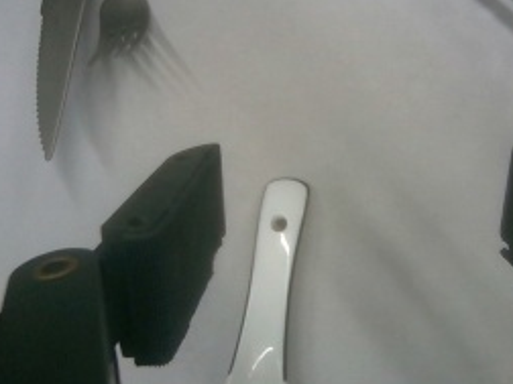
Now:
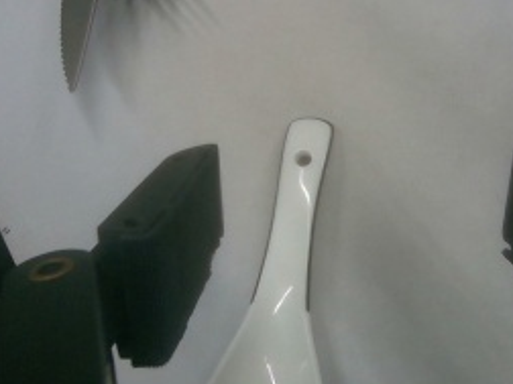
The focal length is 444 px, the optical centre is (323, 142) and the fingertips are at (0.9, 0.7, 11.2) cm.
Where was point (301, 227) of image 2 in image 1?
[278, 290]
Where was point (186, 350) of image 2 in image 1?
out of view
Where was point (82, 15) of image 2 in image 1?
[58, 81]
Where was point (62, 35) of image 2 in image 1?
[38, 101]
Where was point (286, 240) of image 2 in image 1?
[263, 303]
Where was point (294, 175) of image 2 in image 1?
[269, 240]
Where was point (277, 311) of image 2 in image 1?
[255, 378]
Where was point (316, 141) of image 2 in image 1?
[292, 204]
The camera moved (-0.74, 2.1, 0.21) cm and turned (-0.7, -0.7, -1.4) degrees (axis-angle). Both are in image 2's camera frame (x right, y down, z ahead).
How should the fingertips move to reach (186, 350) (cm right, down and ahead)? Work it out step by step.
Match in image 1: out of view, so can't triangulate
Estimated depth ≈ 14.8 cm
Right of the camera = (x − centre x) × depth / focal length = (186 − 323) × 14.8 / 444 = -4.6 cm
Down from the camera = (y − centre y) × depth / focal length = (350 − 142) × 14.8 / 444 = 6.9 cm
Offset = (right, down, depth) − fingertips = (-4.6, 6.9, 14.8) − (0.9, 0.7, 11.2) = (-5.5, 6.2, 3.6) cm
Between the fingers? no
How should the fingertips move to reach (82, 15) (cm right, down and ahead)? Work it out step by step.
Match in image 1: (58, 81)
Lens distortion: small
With the camera's turn undone = (58, 81) rotated by (0.7, 0.7, 1.4) degrees = (66, 70)
Shift in y = 70 − 15 = 55 px
Pixels from centre = 70 − 142 = -72 px
Depth = (focal length × move down − pixels from centre × move ahead) / shift = (444 × 2.1 − (-72) × 0.21) / 55 = (932.4 − (-15.12)) / 55 = 947.52 / 55 = 17.2 cm
Right of the camera = (x − centre x) × depth / focal length = (82 − 323) × 17.2 / 444 = -9.3 cm
Down from the camera = (y − centre y) × depth / focal length = (15 − 142) × 17.2 / 444 = -4.9 cm
Offset = (right, down, depth) − fingertips = (-9.3, -4.9, 17.2) − (0.9, 0.7, 11.2) = (-10.2, -5.6, 6.0) cm
Between the fingers? no
